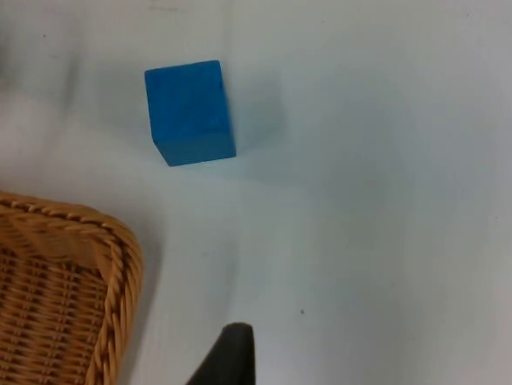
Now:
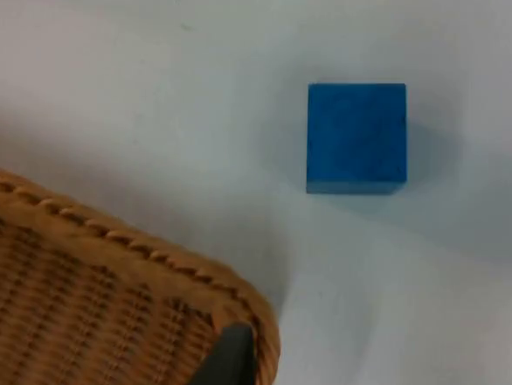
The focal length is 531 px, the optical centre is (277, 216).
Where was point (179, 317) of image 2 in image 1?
[72, 276]
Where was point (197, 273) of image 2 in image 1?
[69, 215]
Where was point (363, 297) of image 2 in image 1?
[226, 237]
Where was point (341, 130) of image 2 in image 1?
[174, 100]
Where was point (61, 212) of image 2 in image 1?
out of view
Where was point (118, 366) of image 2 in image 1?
[25, 326]
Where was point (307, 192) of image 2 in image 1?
[169, 164]
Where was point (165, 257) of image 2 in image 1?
[41, 208]
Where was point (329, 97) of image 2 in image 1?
[162, 79]
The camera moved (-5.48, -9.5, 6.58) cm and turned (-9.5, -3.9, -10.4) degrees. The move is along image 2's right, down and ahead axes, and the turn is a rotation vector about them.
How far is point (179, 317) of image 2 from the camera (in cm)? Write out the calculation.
Same point in image 1: (72, 276)
Lens distortion: small
With the camera's turn undone = (72, 276) rotated by (9.5, 3.9, 10.4) degrees = (113, 154)
Shift in y = 154 - 317 = -163 px
Pixels from centre = 154 - 216 = -62 px
Depth = (focal length · move down - pixels from centre · move ahead) / shift = (531 · (-9.5) - (-62) · 6.58) / (-163) = (-5044.5 - (-407.96)) / (-163) = -4636.54 / (-163) = 28.4 cm
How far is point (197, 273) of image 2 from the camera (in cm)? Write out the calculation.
Same point in image 1: (69, 215)
Lens distortion: small
With the camera's turn undone = (69, 215) rotated by (9.5, 3.9, 10.4) degrees = (117, 93)
Shift in y = 93 - 273 = -180 px
Pixels from centre = 93 - 216 = -123 px
Depth = (focal length · move down - pixels from centre · move ahead) / shift = (531 · (-9.5) - (-123) · 6.58) / (-180) = (-5044.5 - (-809.34)) / (-180) = -4235.16 / (-180) = 23.5 cm
